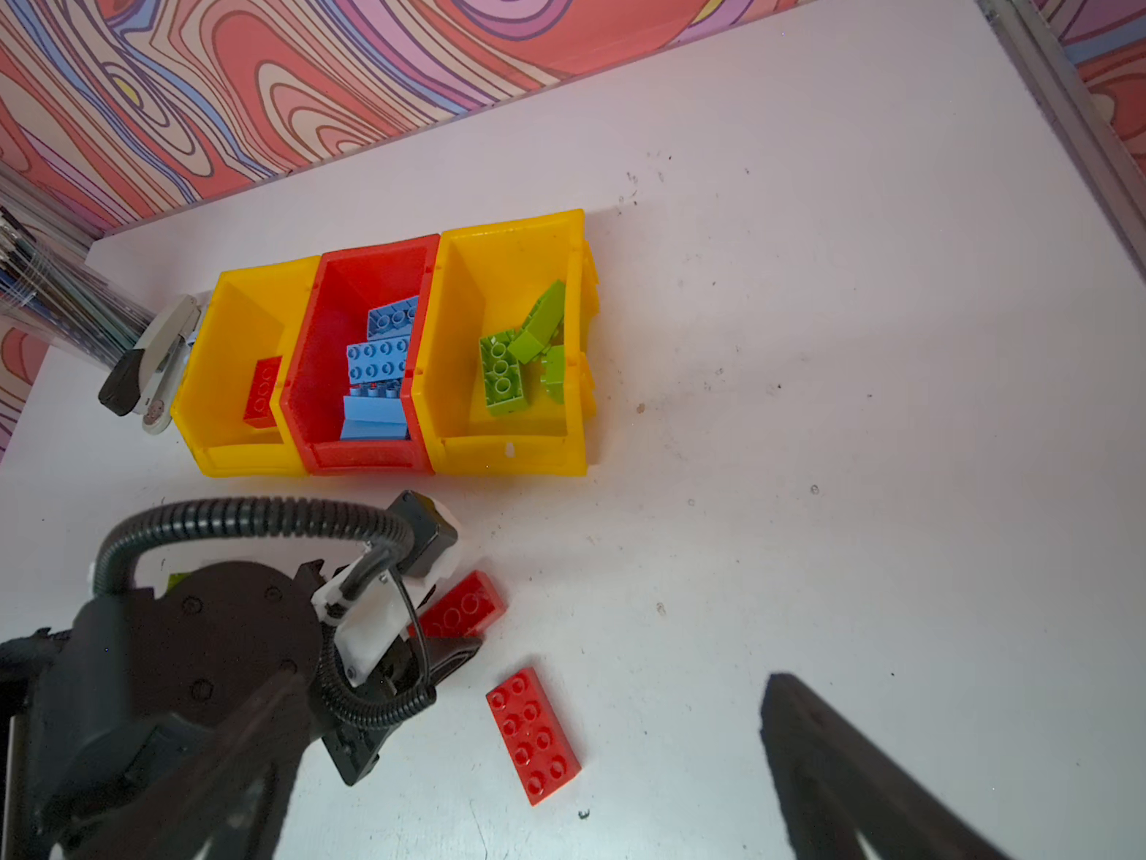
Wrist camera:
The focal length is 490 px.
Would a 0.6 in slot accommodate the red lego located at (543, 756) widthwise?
No
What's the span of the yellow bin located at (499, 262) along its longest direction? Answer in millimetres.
About 184 mm
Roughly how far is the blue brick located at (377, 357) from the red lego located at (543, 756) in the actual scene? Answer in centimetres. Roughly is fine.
About 30 cm
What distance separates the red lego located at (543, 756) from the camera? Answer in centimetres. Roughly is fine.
About 30 cm
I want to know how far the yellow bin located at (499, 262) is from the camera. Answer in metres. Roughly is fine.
About 0.41 m
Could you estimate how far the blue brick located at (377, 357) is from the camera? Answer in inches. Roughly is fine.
About 17 in
